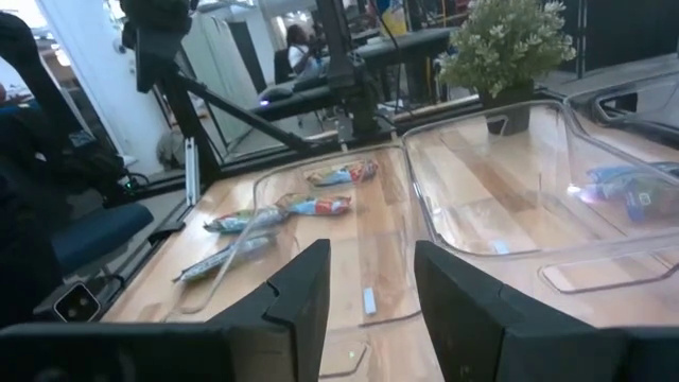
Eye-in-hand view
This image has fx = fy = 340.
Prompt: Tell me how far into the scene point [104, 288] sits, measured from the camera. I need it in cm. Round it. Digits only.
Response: 46

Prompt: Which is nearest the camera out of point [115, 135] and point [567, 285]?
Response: point [567, 285]

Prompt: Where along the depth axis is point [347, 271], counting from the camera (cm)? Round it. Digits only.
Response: 37

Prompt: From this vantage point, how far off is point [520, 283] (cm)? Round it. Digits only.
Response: 30

